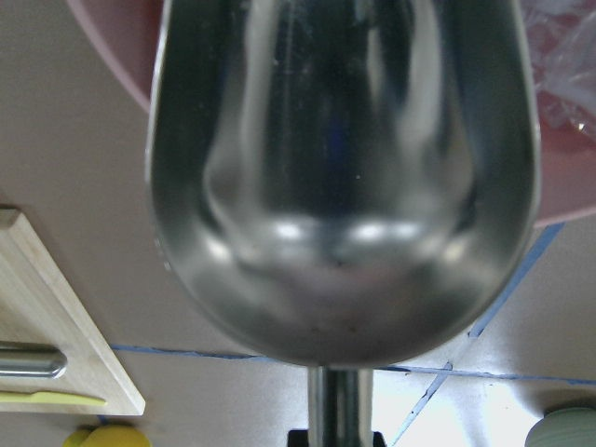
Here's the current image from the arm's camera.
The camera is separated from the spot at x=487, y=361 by 420 millimetres.
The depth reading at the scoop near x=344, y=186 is 123 millimetres.
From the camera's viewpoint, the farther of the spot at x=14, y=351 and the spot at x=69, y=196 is the spot at x=14, y=351.
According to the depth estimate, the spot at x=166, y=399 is 517 millimetres from the camera.
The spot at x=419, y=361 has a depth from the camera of 426 millimetres.
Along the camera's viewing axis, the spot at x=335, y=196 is 123 millimetres out.
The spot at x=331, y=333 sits 114 millimetres from the camera.
